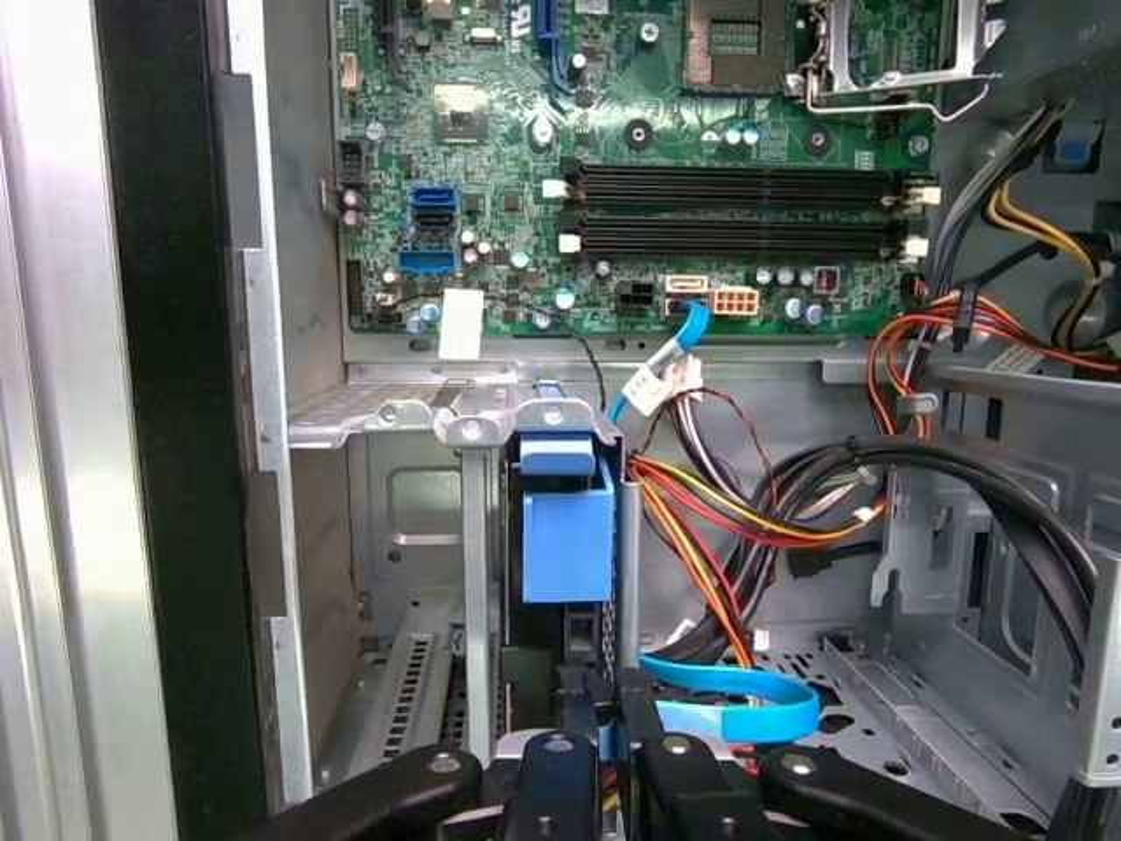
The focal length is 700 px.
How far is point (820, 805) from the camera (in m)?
0.099
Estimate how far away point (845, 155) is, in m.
0.286
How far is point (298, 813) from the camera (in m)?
0.093
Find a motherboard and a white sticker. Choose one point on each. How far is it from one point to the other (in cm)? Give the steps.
Motherboard: pixel (605, 165), depth ≈ 27.5 cm
White sticker: pixel (461, 323), depth ≈ 22.8 cm
Offset across the image ≈ 8.6 cm
Depth offset = 27.5 − 22.8 = 4.7 cm
Total distance = √(offset across the image² + depth offset²) = √(8.6² + 4.7²) = 9.8 cm
